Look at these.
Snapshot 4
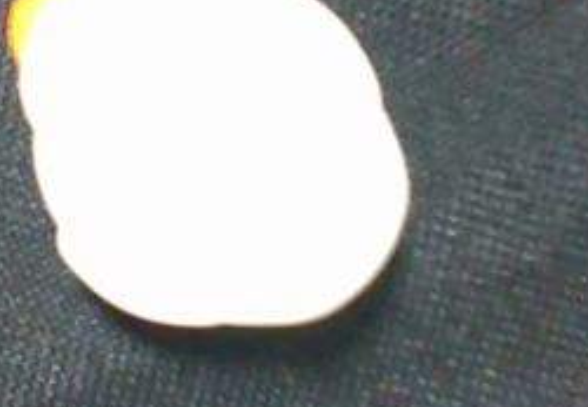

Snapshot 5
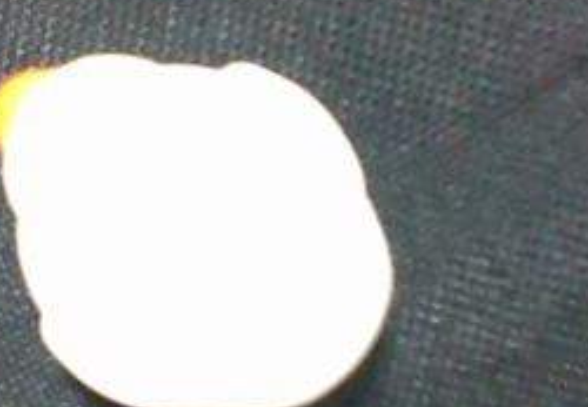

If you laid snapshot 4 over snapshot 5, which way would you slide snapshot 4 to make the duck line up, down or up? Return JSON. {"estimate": "down"}
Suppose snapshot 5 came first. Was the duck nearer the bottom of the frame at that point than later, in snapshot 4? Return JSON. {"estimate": "yes"}
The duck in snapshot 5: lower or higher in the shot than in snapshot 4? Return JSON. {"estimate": "lower"}
